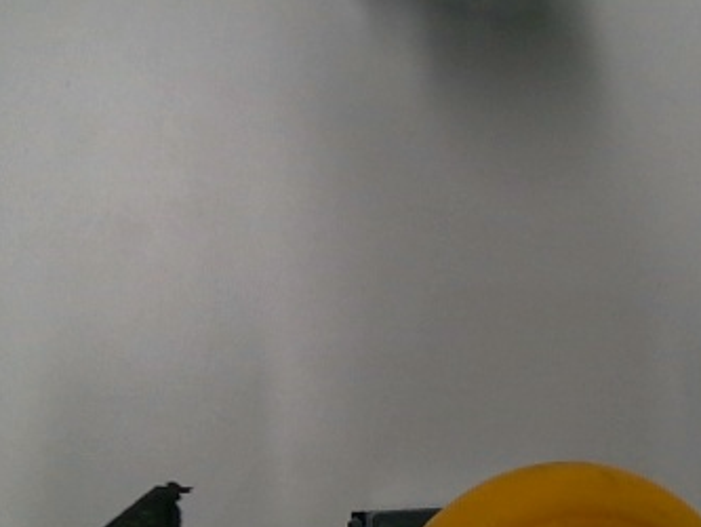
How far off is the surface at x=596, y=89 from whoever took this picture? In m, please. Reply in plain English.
The range from the camera to the surface at x=596, y=89 is 0.174 m.
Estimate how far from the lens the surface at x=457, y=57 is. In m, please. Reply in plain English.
The surface at x=457, y=57 lies at roughly 0.174 m from the camera.
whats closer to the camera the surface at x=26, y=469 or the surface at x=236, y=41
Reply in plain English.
In the depth comparison of the surface at x=26, y=469 and the surface at x=236, y=41, the closer one is the surface at x=26, y=469.
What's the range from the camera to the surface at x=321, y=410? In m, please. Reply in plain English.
The camera's distance to the surface at x=321, y=410 comes out to 0.154 m.
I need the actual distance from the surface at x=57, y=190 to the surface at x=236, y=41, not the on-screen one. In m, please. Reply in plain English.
The direct distance between the surface at x=57, y=190 and the surface at x=236, y=41 works out to 0.046 m.
